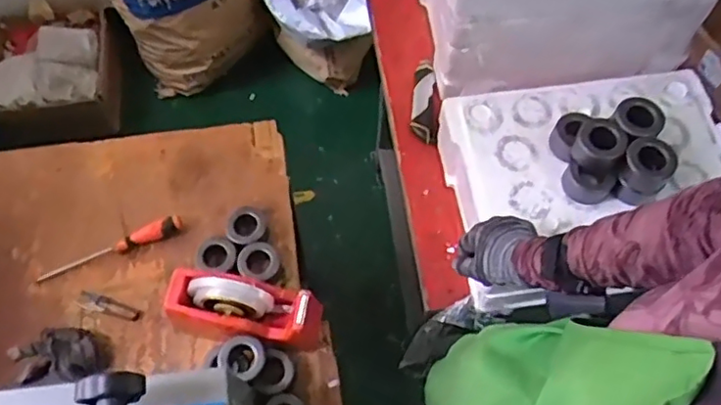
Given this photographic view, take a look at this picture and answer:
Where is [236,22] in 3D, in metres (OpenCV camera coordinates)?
(-0.323, -0.471, 1.634)

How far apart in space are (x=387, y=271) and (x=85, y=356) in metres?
0.870

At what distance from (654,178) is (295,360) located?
526mm

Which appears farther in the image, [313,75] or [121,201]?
[313,75]

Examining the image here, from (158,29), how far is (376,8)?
0.733 meters

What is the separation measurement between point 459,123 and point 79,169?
590 millimetres

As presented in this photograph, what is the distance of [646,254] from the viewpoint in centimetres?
53.4

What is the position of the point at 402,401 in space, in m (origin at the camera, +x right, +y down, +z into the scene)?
(0.096, 0.459, 1.444)

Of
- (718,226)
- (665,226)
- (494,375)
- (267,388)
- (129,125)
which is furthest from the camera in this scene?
(129,125)

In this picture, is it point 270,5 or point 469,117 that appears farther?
point 270,5

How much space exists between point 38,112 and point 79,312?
0.886 m

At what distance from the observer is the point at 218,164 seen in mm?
992

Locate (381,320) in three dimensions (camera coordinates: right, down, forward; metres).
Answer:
(0.051, 0.284, 1.506)

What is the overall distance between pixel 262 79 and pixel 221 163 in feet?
2.753

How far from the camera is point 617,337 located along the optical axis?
0.341 m

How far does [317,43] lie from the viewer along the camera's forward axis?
1593 millimetres

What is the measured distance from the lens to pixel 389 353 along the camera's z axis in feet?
4.851

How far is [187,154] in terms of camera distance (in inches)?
39.17

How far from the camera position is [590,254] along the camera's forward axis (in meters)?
0.599

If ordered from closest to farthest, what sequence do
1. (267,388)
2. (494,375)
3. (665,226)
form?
(665,226), (494,375), (267,388)

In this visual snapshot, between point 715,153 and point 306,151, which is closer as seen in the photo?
point 715,153

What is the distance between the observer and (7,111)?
5.143ft

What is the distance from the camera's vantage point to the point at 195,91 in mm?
1765
